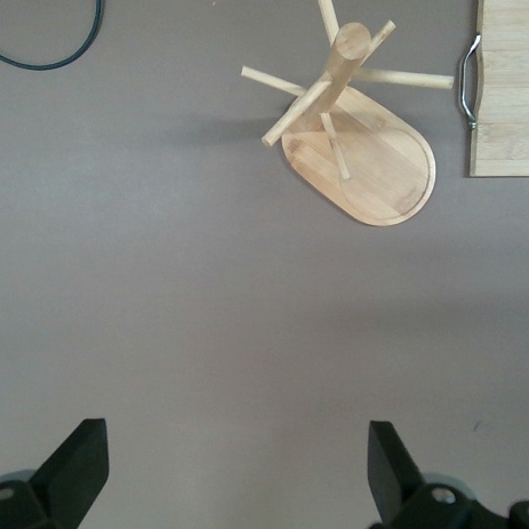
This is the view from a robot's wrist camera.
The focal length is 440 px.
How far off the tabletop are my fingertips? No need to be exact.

46cm

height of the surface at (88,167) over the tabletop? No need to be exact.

0cm

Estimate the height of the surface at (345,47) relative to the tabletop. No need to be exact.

29cm

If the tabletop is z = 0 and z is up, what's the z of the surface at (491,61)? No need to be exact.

2cm

